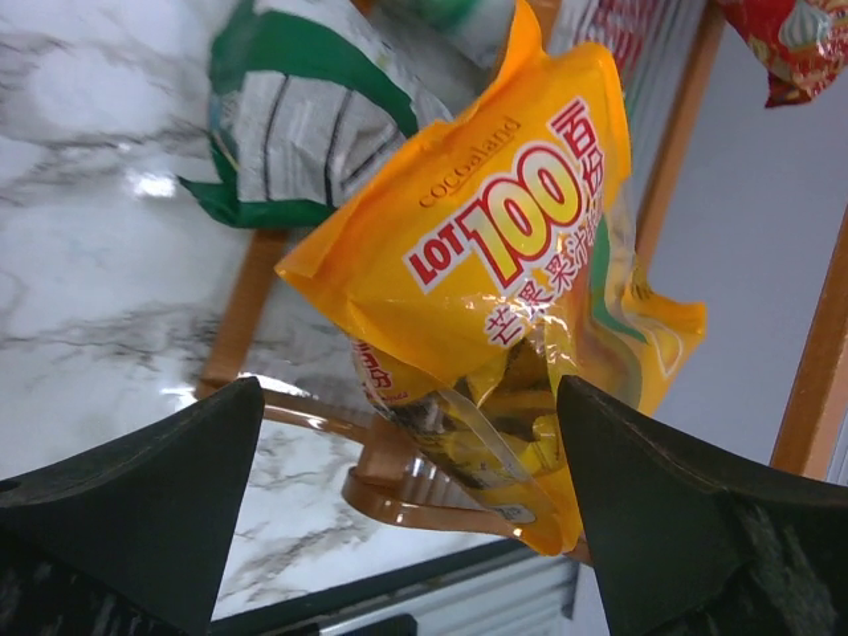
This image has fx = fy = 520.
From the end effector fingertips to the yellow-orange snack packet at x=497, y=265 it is 4cm.
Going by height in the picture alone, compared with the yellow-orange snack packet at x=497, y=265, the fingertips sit lower.
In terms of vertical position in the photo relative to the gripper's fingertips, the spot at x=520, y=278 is further up.
